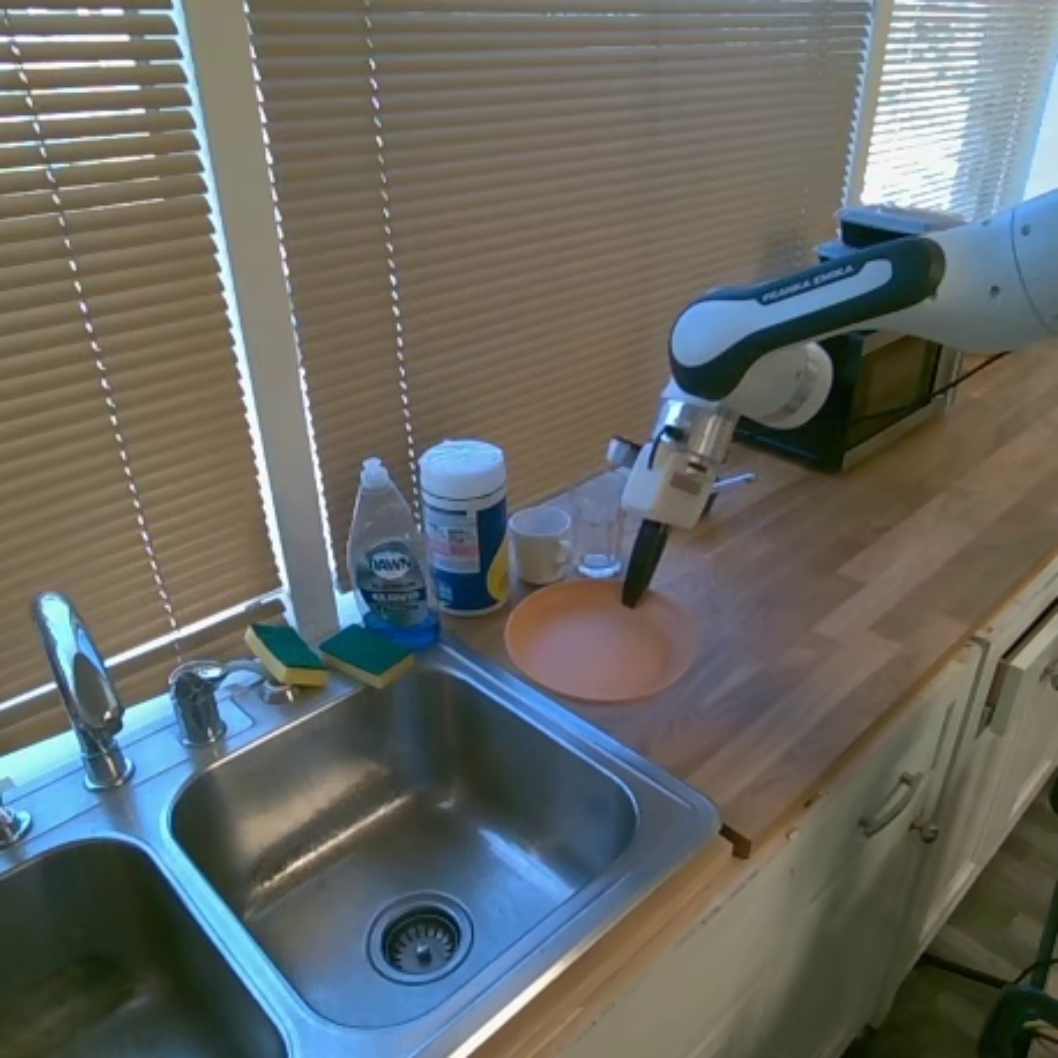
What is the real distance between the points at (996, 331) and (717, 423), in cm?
28.9
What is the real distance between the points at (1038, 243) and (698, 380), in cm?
28.2
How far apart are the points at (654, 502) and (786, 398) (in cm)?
15.8
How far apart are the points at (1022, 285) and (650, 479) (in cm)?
35.7
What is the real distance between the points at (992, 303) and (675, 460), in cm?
31.6
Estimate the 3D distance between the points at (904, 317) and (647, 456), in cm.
26.6
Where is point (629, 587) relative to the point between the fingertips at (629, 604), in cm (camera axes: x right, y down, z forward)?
-0.1, -1.8, -1.0
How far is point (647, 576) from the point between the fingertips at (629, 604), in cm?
3.8
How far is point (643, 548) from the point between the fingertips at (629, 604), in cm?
6.7
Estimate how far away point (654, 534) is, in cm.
99.1
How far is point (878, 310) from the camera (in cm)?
74.9
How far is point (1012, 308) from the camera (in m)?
0.718
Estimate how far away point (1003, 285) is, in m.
0.713
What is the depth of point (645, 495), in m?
0.916
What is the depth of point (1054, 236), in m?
0.684
